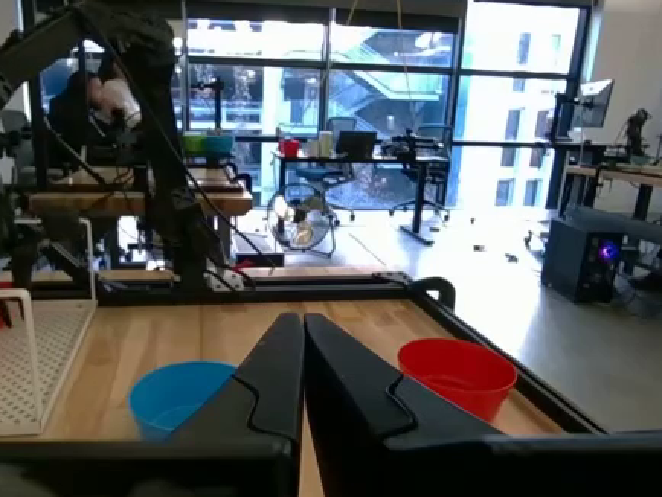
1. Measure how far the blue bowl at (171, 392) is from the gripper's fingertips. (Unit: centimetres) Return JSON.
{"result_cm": 40.6}
